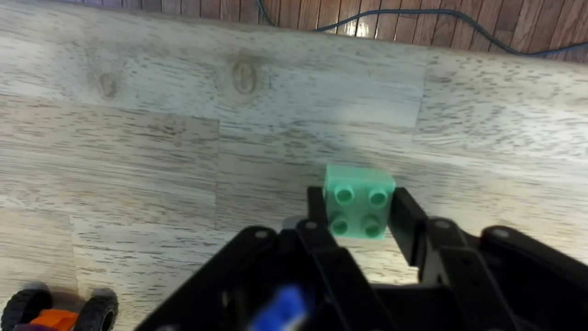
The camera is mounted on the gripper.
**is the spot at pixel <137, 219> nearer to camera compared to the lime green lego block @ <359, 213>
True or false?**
False

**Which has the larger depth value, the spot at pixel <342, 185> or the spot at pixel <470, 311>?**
spot at pixel <342, 185>

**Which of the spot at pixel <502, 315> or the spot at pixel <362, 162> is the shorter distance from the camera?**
spot at pixel <502, 315>

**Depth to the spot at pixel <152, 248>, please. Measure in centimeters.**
19.2

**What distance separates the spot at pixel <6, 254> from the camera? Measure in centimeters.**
19.6

